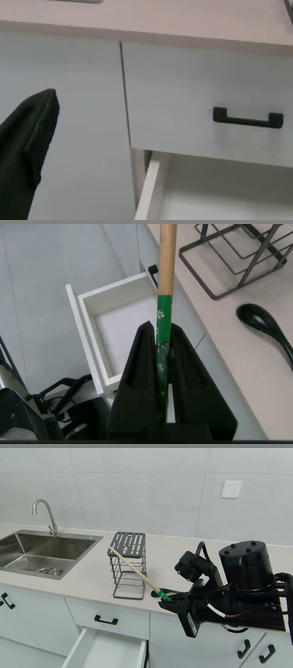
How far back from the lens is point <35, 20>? Roughly 0.517m.
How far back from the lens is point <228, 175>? Roughly 0.811m.
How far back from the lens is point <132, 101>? Roughly 0.584m.
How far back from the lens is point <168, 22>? Roughly 0.506m.
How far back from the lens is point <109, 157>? Roughly 0.677m.
